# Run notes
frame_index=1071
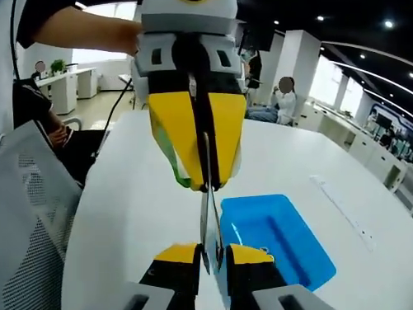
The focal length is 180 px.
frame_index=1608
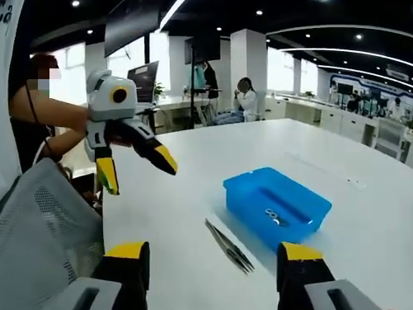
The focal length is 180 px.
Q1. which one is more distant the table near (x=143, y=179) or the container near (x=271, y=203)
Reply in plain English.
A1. The table is the farther one.

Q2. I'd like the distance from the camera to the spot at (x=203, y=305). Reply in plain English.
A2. It's about 15 cm away.

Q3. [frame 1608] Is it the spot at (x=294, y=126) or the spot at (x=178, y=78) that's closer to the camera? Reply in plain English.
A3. The spot at (x=294, y=126), by the look of it.

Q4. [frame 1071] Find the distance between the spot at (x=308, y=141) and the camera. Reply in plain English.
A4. The camera is 76 cm from the spot at (x=308, y=141).

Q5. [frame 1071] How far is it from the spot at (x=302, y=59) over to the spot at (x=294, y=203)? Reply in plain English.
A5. I get 433 cm.

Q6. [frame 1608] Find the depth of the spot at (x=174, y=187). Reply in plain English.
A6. It's about 39 cm away.

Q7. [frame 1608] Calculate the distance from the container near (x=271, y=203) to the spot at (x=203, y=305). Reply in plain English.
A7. Straight line: 23 cm.

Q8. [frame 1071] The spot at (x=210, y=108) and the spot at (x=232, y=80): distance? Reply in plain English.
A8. Just about 3 cm.

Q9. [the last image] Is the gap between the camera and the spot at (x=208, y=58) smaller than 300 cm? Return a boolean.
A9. True

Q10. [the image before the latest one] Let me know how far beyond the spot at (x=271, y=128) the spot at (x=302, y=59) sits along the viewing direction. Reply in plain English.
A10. The spot at (x=302, y=59) is farther by 248 cm.

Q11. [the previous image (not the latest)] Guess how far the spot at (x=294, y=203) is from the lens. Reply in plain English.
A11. Maybe 34 cm.

